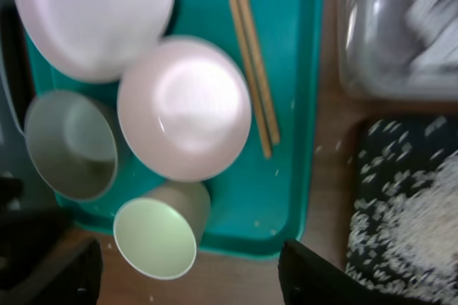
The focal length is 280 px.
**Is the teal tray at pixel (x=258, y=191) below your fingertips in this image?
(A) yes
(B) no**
(B)

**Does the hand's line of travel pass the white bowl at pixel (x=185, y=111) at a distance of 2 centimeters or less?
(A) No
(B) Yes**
(B)

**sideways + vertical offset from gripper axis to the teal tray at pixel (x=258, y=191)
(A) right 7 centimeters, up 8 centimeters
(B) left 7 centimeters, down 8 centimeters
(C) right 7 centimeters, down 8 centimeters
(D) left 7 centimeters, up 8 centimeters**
(C)

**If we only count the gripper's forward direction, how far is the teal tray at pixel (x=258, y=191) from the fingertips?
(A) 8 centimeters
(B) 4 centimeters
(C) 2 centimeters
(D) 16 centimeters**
(D)

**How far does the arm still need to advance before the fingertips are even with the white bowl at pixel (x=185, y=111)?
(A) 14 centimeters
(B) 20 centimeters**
(B)

